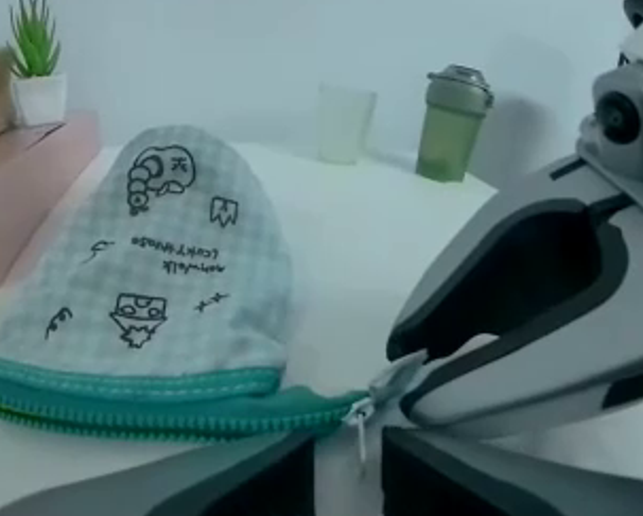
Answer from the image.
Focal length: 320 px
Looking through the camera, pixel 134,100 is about 45.6 cm away.
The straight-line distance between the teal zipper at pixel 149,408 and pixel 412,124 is 65.6 cm.
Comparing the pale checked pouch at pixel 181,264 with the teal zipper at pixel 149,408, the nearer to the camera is the teal zipper.
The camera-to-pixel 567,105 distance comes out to 68.1 cm.
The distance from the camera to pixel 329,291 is 18.7 cm.
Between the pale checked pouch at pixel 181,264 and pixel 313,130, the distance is 47.3 cm.
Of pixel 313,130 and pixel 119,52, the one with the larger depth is pixel 313,130.
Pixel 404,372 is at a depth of 11.1 cm.
